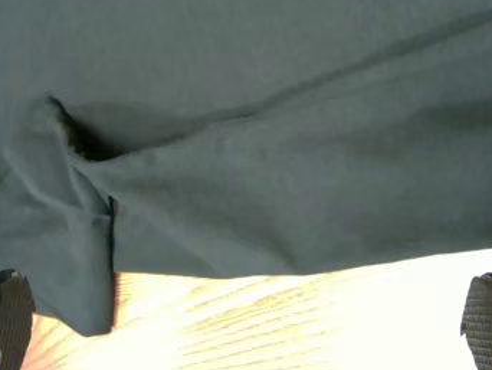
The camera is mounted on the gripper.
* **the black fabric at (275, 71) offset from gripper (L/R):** Right: 1.5cm.
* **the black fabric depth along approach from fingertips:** 19.2cm.
